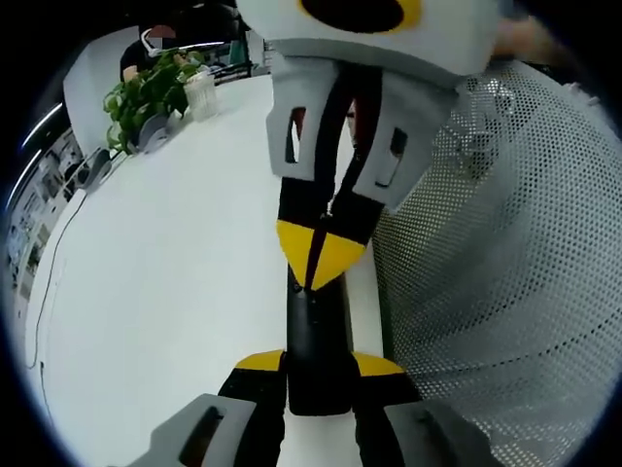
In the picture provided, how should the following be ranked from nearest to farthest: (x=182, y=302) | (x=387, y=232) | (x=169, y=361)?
(x=169, y=361)
(x=182, y=302)
(x=387, y=232)

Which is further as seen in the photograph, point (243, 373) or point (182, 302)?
point (182, 302)

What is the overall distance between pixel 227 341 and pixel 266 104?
553mm

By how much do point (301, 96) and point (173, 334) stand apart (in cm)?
18.2

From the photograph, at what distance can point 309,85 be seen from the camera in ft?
0.213

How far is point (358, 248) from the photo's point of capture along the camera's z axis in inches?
4.03

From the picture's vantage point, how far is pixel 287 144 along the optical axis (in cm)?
8.4

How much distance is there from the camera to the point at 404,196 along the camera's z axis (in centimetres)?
8.4

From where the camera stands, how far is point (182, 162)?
27.1cm

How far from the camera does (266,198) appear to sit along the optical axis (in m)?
0.206

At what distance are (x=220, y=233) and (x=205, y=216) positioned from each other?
0.038 metres

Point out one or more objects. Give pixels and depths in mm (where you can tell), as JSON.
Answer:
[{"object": "green plant", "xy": [146, 92]}, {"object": "white mesh basket", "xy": [505, 253]}, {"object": "black remote control", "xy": [316, 336], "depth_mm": 119}, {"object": "white worktop", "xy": [165, 253], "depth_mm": 168}]

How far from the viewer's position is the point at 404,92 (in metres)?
0.057

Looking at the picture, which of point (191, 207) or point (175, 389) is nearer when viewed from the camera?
point (175, 389)

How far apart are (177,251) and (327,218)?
163 millimetres

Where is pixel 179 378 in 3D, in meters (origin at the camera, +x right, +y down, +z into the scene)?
(-0.109, 0.096, 0.105)

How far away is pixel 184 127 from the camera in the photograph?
1.303ft

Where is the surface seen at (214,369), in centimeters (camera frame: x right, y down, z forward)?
(-7.7, 8.3, 11.4)
